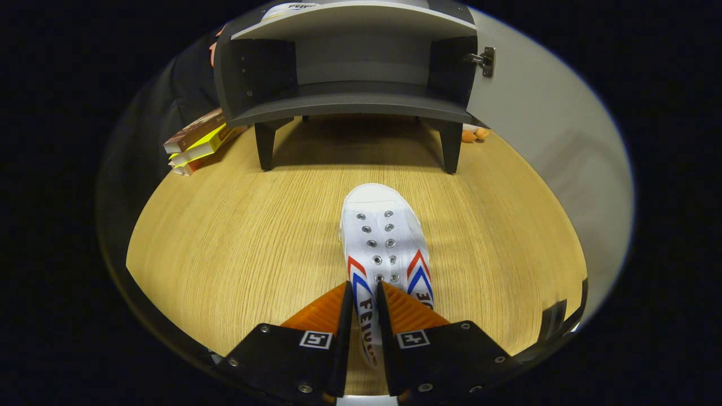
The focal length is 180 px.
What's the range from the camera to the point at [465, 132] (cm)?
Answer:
36.1 cm.
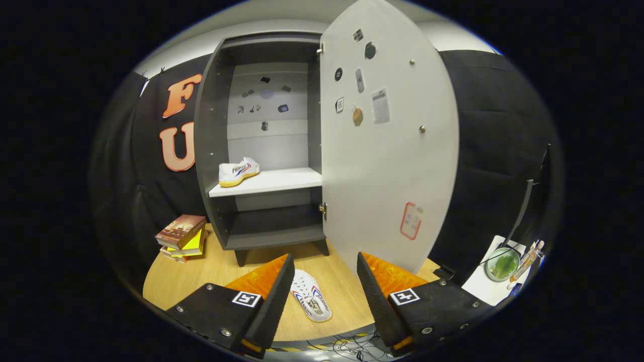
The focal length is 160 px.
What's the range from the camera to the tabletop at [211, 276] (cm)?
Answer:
38.2 cm.
